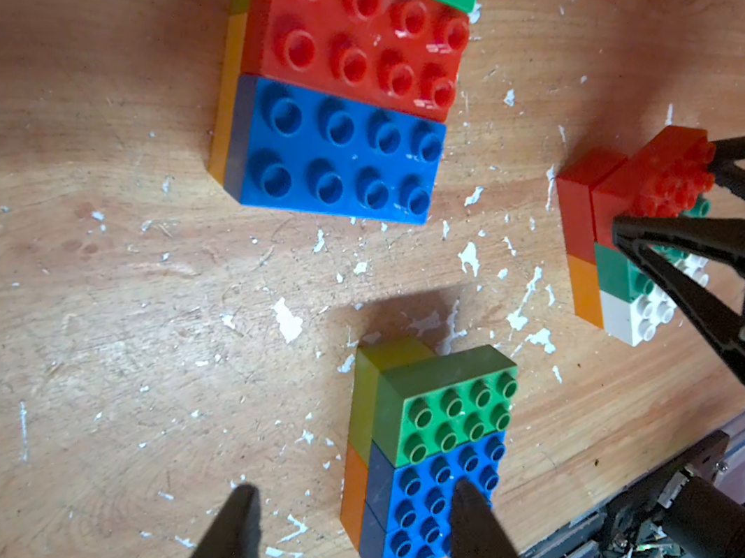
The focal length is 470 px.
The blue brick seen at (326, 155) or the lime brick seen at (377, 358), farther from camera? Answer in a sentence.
It's the lime brick.
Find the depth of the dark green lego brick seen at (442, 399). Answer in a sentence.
The dark green lego brick seen at (442, 399) sits about 19.4 centimetres away.
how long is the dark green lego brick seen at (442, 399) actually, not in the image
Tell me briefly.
Somewhere around 6.7 centimetres.
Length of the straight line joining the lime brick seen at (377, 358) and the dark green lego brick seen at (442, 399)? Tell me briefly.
roughly 3.3 centimetres
